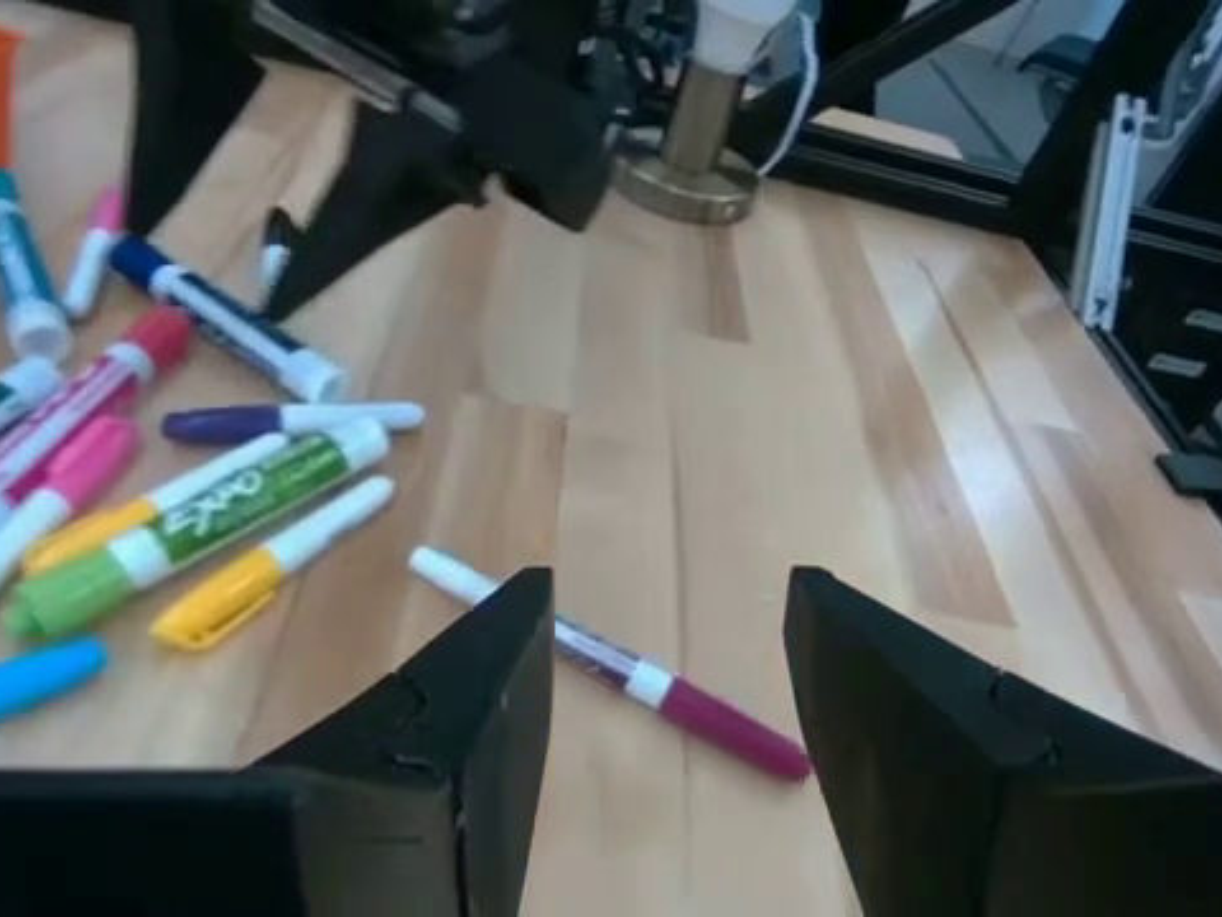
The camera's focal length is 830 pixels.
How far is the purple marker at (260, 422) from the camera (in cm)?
27.7
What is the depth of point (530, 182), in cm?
22.3
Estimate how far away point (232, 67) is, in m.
0.27
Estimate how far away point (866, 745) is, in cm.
8.2
